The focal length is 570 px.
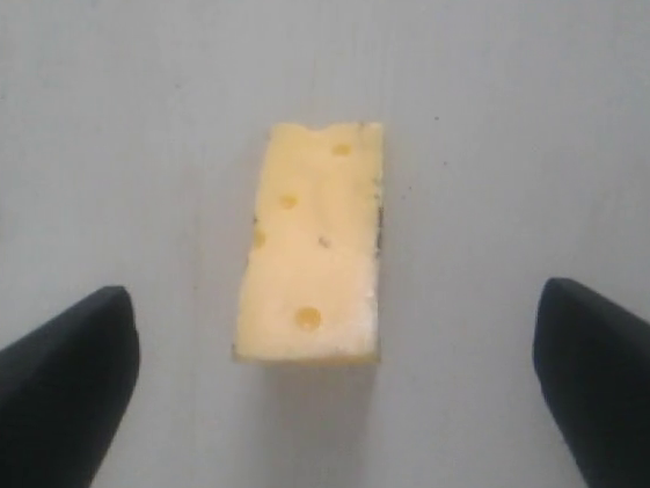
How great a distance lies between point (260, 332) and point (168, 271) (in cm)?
5.7

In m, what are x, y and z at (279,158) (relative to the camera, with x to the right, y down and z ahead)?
(-0.012, -0.023, 0.154)

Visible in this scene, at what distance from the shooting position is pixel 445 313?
0.169 meters

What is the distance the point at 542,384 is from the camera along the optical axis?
10.6cm

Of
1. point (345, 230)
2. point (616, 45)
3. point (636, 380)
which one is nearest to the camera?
point (636, 380)

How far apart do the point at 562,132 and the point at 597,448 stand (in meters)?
0.103

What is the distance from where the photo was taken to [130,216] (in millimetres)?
173

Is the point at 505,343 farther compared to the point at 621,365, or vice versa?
the point at 505,343

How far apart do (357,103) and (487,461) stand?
0.366 feet

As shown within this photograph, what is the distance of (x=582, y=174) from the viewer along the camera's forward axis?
0.537 feet

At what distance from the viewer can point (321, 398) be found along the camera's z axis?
17.3 centimetres

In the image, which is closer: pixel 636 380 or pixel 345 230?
pixel 636 380

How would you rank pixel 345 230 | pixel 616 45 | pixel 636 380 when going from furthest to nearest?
1. pixel 616 45
2. pixel 345 230
3. pixel 636 380

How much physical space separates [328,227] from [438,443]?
0.077 m

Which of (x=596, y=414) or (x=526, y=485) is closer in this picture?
(x=596, y=414)

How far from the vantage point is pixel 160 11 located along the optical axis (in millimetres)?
170

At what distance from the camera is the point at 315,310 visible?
12.9 centimetres

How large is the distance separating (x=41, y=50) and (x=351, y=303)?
0.406 ft

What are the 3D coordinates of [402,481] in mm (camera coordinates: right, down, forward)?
(23, 70, 172)

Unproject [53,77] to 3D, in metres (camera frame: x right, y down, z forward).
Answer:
(-0.081, -0.050, 0.172)

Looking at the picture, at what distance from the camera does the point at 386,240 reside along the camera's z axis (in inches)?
6.66

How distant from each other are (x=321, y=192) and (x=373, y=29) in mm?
56

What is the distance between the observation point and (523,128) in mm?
164
